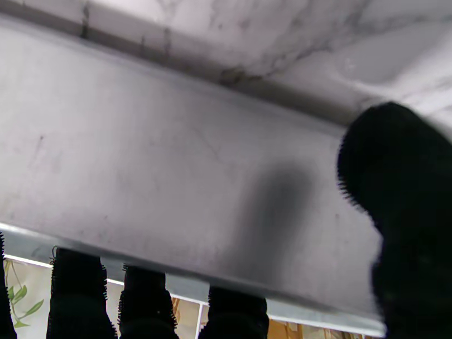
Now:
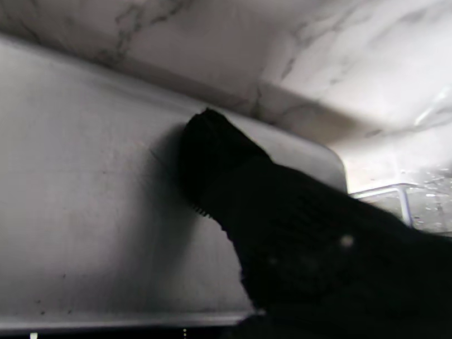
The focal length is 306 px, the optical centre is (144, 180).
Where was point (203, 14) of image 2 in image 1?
[292, 79]
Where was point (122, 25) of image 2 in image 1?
[226, 77]
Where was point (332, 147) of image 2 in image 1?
hidden
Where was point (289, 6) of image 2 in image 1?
[360, 85]
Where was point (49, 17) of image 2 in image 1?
[174, 62]
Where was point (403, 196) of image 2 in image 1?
hidden
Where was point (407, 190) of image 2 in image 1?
hidden
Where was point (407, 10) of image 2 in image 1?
[451, 102]
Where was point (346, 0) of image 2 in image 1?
[405, 88]
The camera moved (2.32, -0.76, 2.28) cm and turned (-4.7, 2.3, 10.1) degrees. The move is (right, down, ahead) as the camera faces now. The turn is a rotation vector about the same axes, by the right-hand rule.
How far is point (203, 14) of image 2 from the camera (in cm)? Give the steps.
Match in image 1: (292, 79)
Lens distortion: small
With the camera's turn undone = (292, 79) rotated by (4.7, -2.3, -10.1) degrees = (260, 28)
Parallax in x = 260 - 203 = 57 px
Pixels from centre = 260 - 144 = 116 px
Depth = (focal length * move right - pixels from centre * move ahead) / parallax = (306 * 2.32 - 116 * 2.28) / 57 = (709.92 - 264.48) / 57 = 445.44 / 57 = 7.8 cm
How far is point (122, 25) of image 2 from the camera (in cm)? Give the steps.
Match in image 1: (226, 77)
Lens distortion: small
With the camera's turn undone = (226, 77) rotated by (4.7, -2.3, -10.1) degrees = (194, 37)
Parallax in x = 194 - 122 = 72 px
Pixels from centre = 194 - 144 = 50 px
Depth = (focal length * move right - pixels from centre * move ahead) / parallax = (306 * 2.32 - 50 * 2.28) / 72 = (709.92 - 114) / 72 = 595.92 / 72 = 8.3 cm
